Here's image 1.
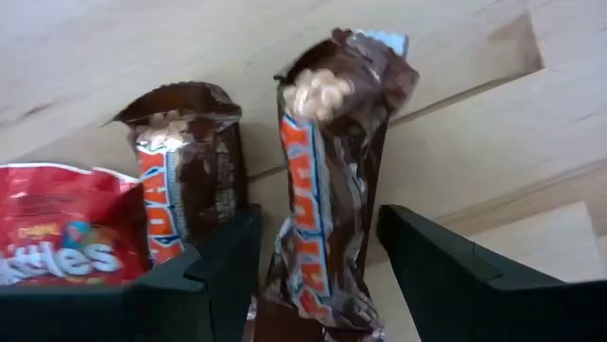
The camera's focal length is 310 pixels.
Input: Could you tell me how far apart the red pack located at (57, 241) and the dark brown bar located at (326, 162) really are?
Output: 9.6 cm
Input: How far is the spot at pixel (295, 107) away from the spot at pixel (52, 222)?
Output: 9.5 cm
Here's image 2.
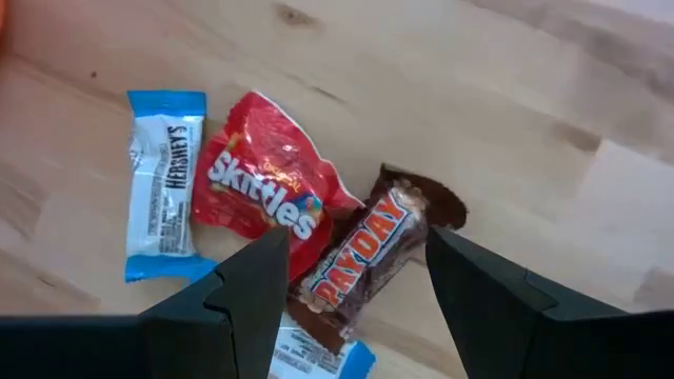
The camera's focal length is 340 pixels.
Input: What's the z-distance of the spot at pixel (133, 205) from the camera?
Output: 15.5 cm
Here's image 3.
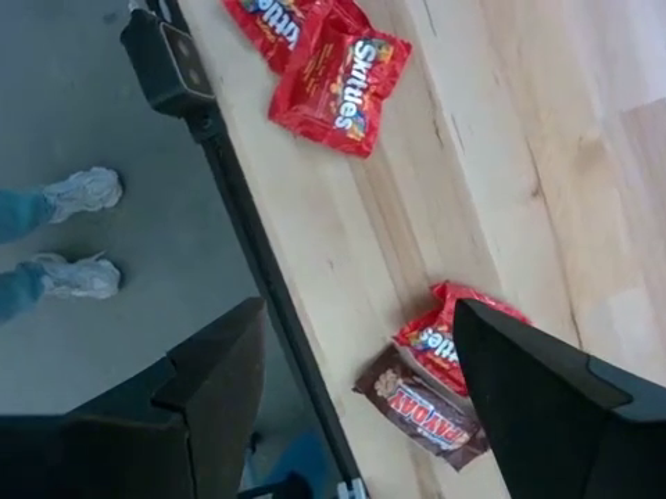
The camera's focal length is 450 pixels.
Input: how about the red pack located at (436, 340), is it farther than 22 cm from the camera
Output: yes
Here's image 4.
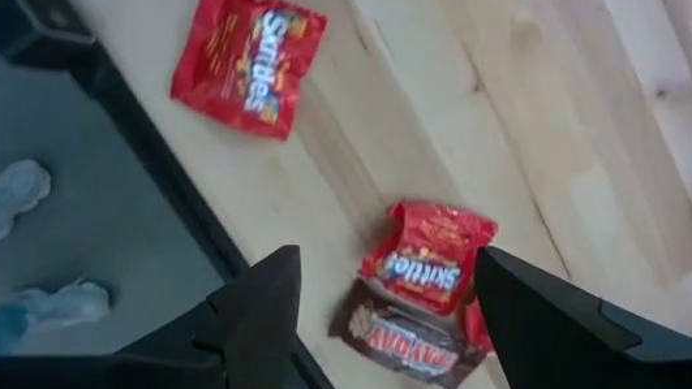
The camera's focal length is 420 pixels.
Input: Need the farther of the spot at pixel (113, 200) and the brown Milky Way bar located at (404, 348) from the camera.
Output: the spot at pixel (113, 200)
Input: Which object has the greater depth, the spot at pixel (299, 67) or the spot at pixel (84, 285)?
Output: the spot at pixel (84, 285)
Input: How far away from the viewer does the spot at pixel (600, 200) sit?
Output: 27.3 cm
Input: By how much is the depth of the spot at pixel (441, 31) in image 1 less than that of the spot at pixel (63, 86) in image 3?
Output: 107.2 cm
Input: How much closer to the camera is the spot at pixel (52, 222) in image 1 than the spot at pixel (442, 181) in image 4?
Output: 16.5 cm
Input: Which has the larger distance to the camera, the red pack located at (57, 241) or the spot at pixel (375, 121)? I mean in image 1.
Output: the red pack located at (57, 241)
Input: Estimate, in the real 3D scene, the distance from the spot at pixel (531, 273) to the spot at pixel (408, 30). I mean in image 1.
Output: 7.1 cm
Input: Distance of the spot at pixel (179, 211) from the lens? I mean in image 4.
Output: 27.1 cm
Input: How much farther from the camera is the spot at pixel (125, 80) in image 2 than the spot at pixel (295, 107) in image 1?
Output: 10.0 cm
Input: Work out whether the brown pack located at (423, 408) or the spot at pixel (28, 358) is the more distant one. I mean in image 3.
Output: the spot at pixel (28, 358)
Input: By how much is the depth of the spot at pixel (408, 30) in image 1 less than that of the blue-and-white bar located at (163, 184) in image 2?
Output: 6.4 cm
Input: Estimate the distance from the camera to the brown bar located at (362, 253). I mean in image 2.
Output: 14.6 cm
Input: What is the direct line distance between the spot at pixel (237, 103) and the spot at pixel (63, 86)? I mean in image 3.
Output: 111.9 cm
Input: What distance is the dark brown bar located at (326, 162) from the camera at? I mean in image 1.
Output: 7.7 cm
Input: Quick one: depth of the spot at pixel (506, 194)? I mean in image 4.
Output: 27.2 cm
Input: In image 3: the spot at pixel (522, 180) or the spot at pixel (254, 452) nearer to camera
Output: the spot at pixel (522, 180)
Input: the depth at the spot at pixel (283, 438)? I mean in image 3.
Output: 122.8 cm
